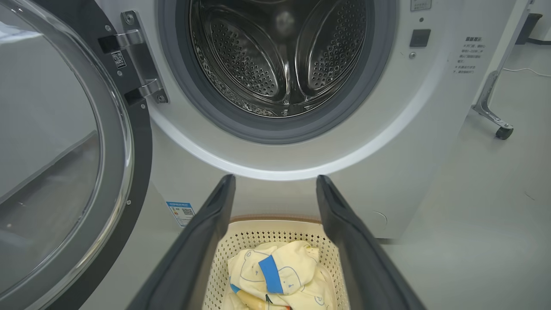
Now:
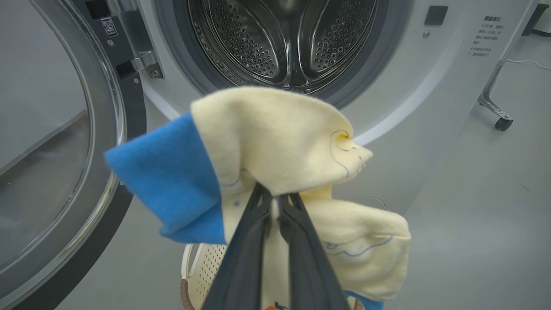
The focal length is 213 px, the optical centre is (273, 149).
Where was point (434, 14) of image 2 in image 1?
[419, 37]
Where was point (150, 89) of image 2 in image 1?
[156, 113]
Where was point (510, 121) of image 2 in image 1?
[511, 130]
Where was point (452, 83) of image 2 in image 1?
[440, 99]
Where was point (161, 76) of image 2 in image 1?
[166, 101]
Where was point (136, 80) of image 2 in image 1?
[143, 105]
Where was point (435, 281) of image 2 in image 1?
[442, 296]
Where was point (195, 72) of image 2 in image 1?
[198, 96]
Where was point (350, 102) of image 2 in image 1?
[345, 119]
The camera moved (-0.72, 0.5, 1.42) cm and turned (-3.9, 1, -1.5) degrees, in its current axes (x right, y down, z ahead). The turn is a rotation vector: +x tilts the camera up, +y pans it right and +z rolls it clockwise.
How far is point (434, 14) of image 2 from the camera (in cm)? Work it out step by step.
Same point in image 1: (419, 37)
Lens distortion: too large to triangulate
Depth by eye: about 24.3 cm
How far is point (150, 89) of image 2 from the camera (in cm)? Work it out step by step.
Same point in image 1: (156, 113)
Lens distortion: small
With the camera's turn undone = (156, 113) rotated by (3.9, -1, 1.5) degrees = (151, 94)
Parallax in y = 94 - 89 = 5 px, too small to triangulate
Depth by eye: about 35.0 cm
